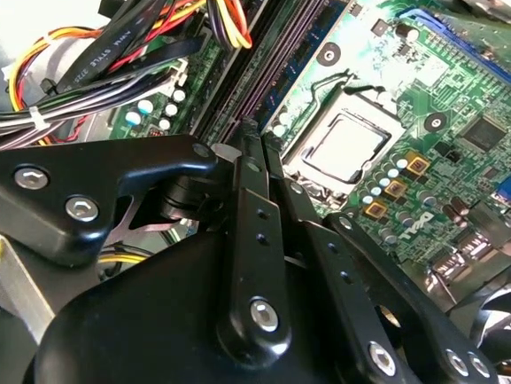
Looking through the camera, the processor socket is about 7 inches away.
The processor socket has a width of 2 inches.
